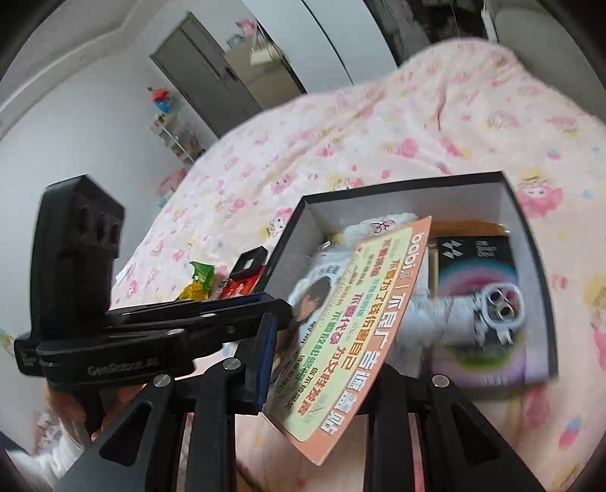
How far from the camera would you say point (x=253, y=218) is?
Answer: about 55.7 cm
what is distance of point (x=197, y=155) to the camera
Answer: about 226.5 cm
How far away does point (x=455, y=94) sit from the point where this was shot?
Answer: about 41.6 cm
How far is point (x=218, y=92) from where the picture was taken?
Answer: about 201.2 cm
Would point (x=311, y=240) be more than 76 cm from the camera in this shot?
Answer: no
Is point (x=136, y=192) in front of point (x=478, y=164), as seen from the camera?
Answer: no
